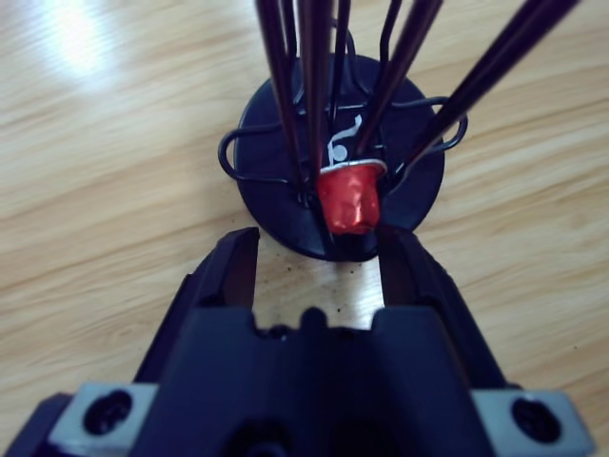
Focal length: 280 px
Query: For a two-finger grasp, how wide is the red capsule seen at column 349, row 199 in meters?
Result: Approximately 0.025 m.
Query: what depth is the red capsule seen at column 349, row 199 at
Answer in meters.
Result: Approximately 0.112 m.
